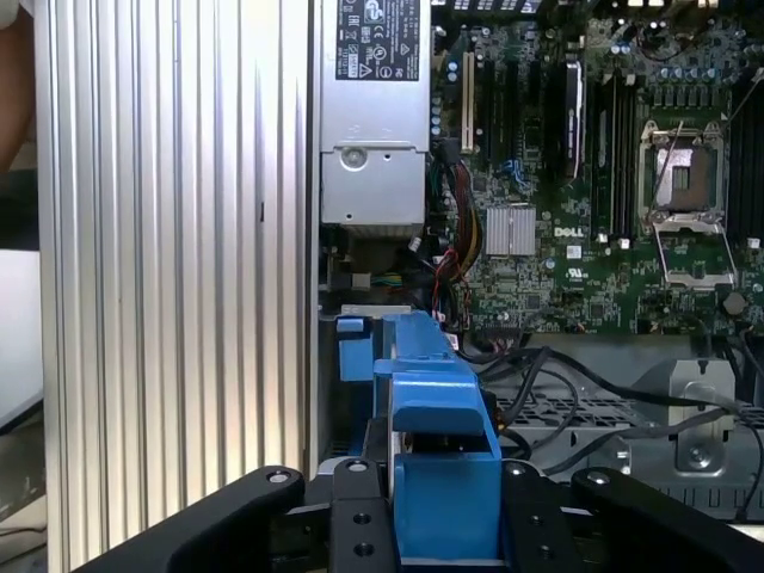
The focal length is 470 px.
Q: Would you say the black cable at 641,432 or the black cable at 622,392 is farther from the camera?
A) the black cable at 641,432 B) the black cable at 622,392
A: B
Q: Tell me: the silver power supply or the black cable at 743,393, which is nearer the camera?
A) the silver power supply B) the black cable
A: A
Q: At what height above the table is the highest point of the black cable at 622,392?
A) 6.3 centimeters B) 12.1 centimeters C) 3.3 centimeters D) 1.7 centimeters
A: B
